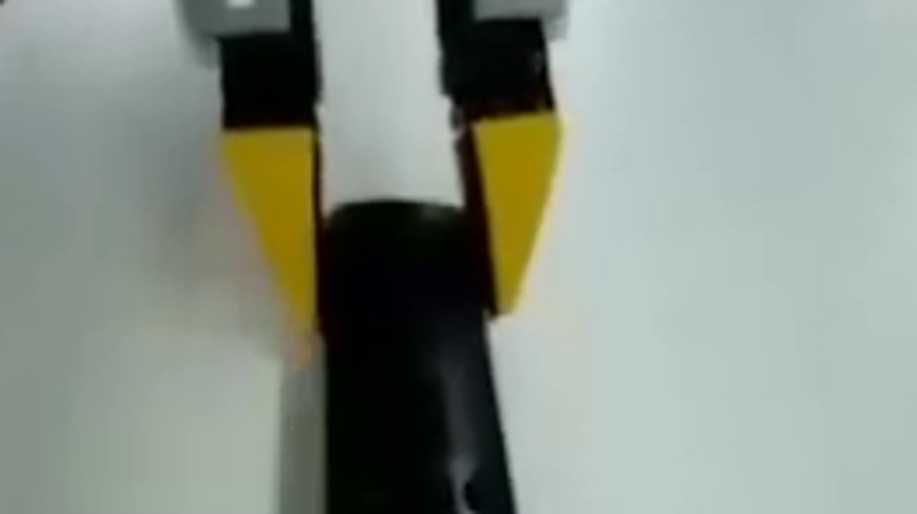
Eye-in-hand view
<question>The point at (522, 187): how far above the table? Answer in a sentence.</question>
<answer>It's 5.2 centimeters up.</answer>
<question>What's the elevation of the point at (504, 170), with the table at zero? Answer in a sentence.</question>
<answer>Its height is 5.5 centimeters.</answer>
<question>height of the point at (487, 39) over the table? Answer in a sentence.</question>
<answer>It's 7.7 centimeters up.</answer>
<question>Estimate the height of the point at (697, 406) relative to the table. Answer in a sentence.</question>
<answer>It's 0.0 centimeters up.</answer>
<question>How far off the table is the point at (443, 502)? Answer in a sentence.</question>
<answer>Its height is 3.8 centimeters.</answer>
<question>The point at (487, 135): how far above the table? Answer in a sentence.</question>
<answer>Its height is 6.1 centimeters.</answer>
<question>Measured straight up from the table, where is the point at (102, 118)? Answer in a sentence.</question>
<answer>Its height is 0.0 centimeters.</answer>
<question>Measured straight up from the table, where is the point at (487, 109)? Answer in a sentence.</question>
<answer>Its height is 6.5 centimeters.</answer>
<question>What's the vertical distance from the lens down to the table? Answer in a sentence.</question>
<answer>It's 15.6 centimeters up.</answer>
